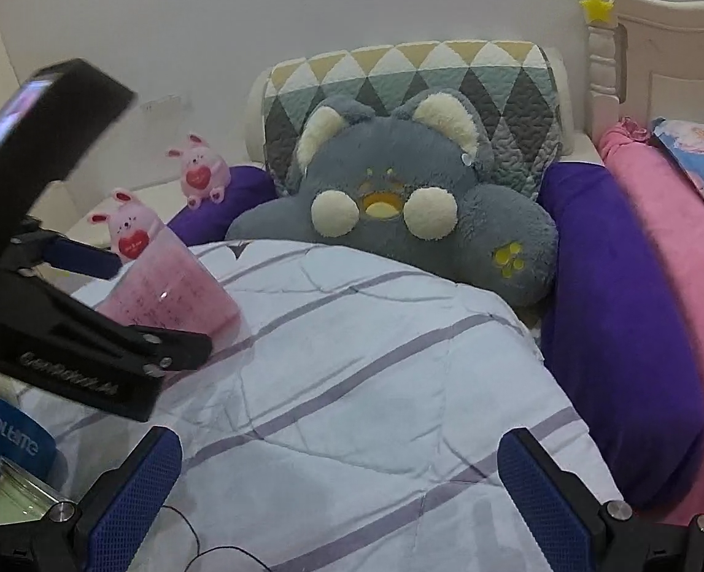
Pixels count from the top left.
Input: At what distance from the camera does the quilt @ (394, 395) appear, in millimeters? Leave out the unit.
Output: 161
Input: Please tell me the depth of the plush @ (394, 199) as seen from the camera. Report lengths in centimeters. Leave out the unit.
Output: 65.6
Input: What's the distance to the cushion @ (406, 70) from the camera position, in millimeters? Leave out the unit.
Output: 707
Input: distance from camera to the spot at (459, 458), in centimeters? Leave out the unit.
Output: 13.2
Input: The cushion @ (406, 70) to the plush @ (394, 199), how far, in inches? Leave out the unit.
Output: 12.3
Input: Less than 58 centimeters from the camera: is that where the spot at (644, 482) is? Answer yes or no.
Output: yes
